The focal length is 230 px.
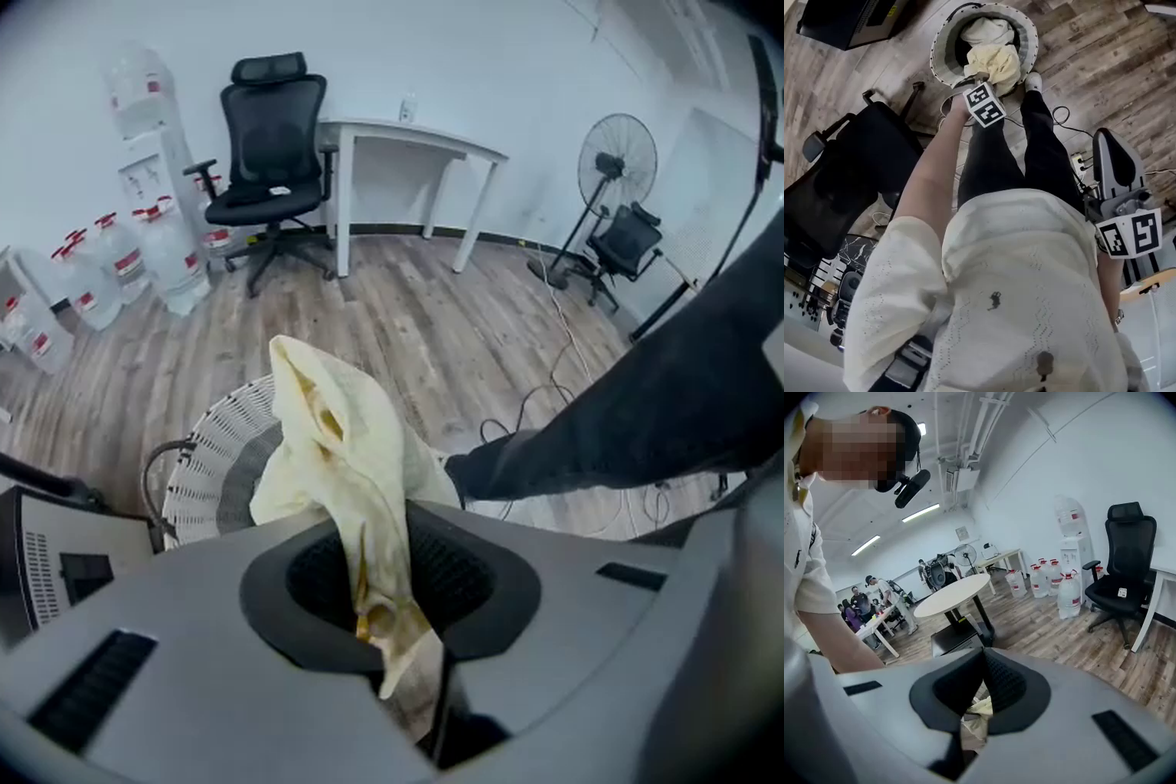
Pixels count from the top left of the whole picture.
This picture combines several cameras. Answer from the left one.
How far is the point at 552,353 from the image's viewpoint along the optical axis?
1.145 meters

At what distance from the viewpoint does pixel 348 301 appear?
1126 mm

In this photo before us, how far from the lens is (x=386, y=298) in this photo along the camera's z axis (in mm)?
1167

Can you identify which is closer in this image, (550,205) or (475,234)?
(475,234)

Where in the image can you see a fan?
(613, 152)

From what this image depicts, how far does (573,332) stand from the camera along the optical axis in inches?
50.55

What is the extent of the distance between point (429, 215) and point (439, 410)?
1555mm

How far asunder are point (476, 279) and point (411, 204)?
758 millimetres

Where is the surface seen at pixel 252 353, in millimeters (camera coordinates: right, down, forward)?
(-597, -168, 894)

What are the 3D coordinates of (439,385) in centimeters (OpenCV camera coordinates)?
(19.4, -2.8, 94.7)

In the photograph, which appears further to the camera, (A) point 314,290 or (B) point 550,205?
(B) point 550,205

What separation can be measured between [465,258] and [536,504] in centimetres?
140.9

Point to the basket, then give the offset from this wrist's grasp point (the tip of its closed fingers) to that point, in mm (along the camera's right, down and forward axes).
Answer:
(220, 450), offset (-345, 71, 280)

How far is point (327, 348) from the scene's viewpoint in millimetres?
958

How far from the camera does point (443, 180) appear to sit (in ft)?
4.100

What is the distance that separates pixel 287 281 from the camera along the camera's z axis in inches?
45.13

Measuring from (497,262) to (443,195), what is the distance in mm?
657

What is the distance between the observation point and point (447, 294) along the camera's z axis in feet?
4.122

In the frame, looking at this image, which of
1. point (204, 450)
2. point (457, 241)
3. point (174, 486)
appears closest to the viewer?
point (174, 486)
